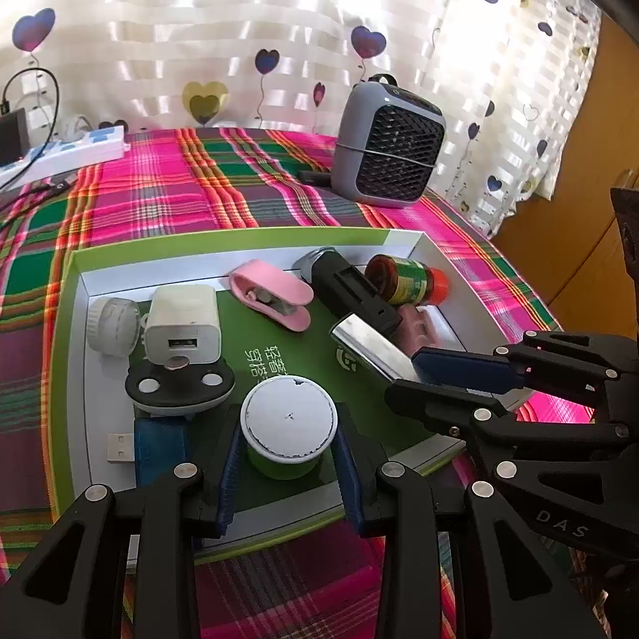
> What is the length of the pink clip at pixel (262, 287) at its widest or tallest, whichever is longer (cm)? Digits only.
5
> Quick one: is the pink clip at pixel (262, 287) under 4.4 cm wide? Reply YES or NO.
YES
